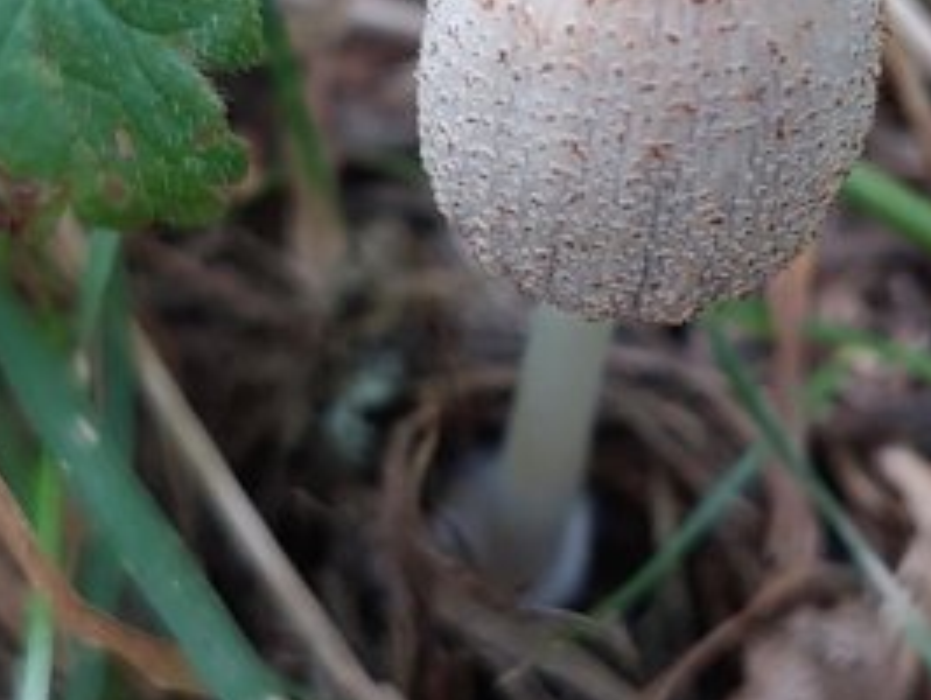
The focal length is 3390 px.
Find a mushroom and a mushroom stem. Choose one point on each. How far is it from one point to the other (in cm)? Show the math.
Mushroom: at (642, 78), depth: about 17.4 cm
Mushroom stem: at (537, 467), depth: about 21.6 cm
Offset in the image plane: about 2.6 cm
Depth offset = 21.6 - 17.4 = 4.2 cm
Straight-line distance = sqrt(offset in the image plane^2 + depth offset^2) = sqrt(2.6^2 + 4.2^2) = 4.9 cm
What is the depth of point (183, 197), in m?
0.190
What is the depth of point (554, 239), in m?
0.181
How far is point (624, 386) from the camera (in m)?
0.232
